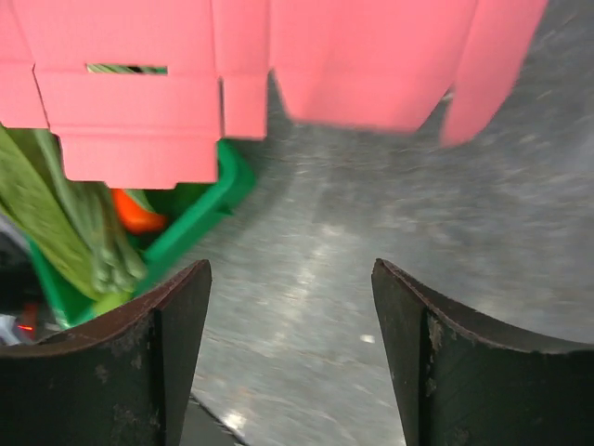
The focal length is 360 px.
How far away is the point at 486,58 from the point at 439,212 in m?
0.148

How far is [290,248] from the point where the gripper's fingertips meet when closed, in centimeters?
17.8

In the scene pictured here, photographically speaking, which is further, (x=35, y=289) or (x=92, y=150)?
(x=35, y=289)

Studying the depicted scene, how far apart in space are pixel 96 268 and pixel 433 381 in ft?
0.959

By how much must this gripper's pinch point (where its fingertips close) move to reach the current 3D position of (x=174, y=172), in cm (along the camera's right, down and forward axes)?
(-5.7, -4.3, 2.8)

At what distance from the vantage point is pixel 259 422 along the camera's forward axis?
0.330m

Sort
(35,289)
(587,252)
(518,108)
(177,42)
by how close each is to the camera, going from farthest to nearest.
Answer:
(35,289) → (518,108) → (587,252) → (177,42)

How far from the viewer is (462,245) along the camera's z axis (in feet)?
0.891

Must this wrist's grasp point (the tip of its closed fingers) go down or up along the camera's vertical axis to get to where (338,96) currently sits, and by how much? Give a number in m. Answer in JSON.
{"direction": "up", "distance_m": 0.075}

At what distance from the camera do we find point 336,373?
0.304 meters

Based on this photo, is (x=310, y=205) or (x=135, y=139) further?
(x=310, y=205)

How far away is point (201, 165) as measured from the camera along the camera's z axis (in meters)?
0.177

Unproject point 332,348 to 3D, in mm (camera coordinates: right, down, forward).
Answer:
(32, 106, 307)

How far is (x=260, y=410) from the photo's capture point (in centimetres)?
33.0

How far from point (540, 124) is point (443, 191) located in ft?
0.261

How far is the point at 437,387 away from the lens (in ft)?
0.279

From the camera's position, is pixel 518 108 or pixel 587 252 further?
pixel 518 108

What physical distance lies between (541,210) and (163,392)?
26.6 cm

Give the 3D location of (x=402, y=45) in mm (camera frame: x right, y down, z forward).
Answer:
(44, -73, 147)

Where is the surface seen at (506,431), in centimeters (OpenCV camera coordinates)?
(3.7, 3.6, 6.3)

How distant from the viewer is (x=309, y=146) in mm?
325

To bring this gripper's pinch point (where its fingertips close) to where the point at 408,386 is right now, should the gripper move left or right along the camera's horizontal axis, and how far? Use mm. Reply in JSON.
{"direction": "right", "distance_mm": 35}

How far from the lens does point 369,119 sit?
16.7 cm

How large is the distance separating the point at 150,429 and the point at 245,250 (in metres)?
0.258

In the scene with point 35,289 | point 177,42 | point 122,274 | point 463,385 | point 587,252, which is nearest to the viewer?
point 463,385

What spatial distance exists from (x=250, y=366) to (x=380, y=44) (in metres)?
0.290

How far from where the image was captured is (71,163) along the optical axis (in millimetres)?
173
